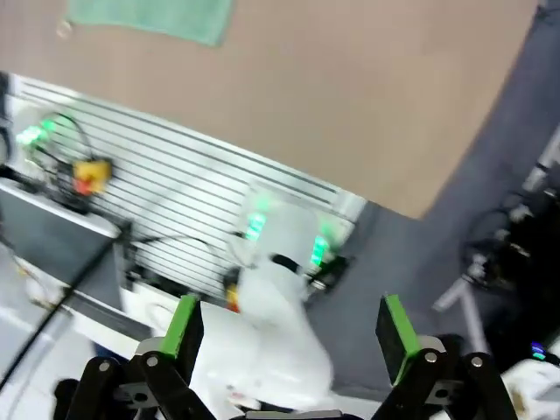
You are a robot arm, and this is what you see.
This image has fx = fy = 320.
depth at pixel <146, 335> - 1015 mm.
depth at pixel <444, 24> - 337 mm.
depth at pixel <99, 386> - 74 mm.
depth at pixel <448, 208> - 1414 mm.
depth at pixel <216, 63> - 428 mm.
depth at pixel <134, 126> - 657 mm.
